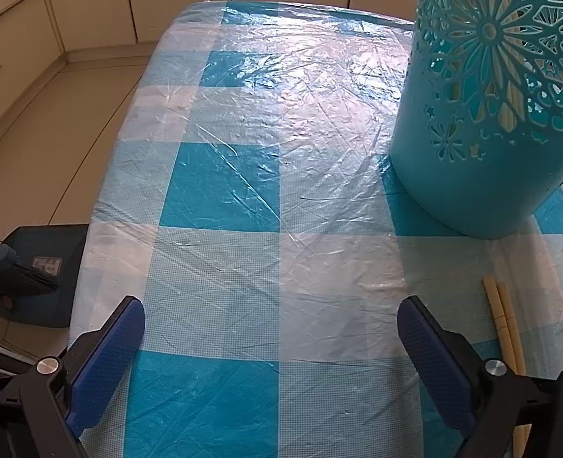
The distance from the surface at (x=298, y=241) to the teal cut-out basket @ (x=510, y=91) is 106 millimetres.
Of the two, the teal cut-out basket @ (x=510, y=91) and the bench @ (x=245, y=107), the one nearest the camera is the teal cut-out basket.
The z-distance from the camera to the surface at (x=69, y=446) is 41 millimetres.
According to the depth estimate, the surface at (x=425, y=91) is 119 millimetres from the camera.
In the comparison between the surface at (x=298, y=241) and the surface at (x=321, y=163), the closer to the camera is the surface at (x=298, y=241).
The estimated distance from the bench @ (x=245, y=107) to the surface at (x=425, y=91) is 111 millimetres.
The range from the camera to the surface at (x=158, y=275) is 125 millimetres.
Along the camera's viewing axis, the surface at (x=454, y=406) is 68 millimetres out.
